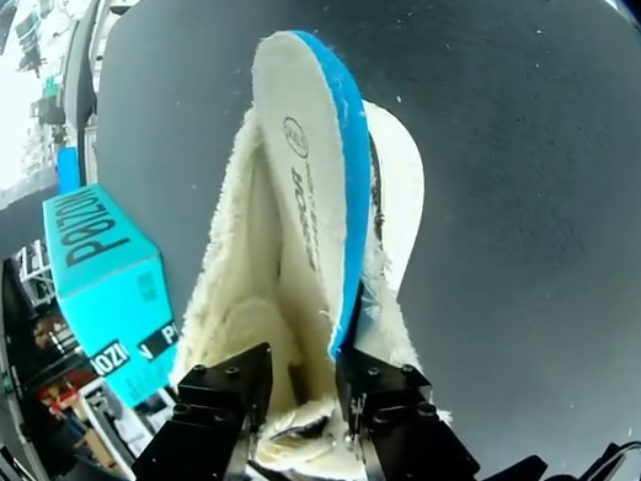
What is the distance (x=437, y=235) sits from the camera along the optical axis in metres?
0.12

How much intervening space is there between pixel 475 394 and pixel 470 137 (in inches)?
5.82

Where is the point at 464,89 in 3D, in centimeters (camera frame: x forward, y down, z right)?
(8.6, -6.6, 6.3)

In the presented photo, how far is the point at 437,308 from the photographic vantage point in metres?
0.12

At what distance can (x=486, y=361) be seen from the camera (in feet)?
0.38

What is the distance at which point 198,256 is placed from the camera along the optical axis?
23.7cm

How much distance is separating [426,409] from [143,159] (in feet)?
1.15

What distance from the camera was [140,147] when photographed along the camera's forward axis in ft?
0.82

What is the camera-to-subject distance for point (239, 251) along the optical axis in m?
0.11

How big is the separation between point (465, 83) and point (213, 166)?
0.18m

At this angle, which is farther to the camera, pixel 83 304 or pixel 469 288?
pixel 83 304

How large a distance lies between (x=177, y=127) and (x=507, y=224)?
25.5 cm

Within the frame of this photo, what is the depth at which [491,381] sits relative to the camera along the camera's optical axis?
0.12 metres

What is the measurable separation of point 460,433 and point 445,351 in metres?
0.09

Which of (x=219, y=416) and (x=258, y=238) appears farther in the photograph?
(x=258, y=238)

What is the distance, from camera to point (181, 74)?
0.572ft

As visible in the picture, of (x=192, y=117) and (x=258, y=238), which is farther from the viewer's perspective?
(x=192, y=117)

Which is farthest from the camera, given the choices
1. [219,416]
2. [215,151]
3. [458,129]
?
[215,151]

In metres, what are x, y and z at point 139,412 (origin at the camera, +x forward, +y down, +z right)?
(1.399, 1.414, -1.482)

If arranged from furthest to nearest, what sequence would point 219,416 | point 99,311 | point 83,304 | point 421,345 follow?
point 99,311, point 83,304, point 421,345, point 219,416

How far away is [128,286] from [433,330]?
33.1 cm

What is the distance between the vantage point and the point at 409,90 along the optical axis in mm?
100

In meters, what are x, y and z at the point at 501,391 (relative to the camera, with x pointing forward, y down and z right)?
(0.112, 0.091, 0.115)
